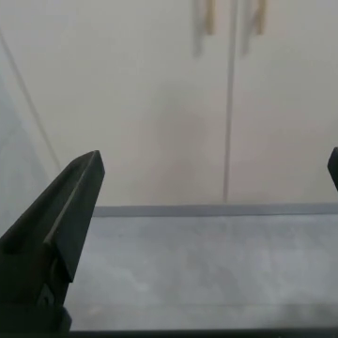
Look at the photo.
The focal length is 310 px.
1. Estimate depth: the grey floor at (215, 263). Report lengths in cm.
81.4
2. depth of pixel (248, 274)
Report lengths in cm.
77.9
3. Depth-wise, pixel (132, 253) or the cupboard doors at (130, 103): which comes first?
cupboard doors at (130, 103)
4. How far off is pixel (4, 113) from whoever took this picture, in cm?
63.7
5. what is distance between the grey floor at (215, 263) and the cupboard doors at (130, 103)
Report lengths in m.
0.476
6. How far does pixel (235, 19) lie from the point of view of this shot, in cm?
49.7
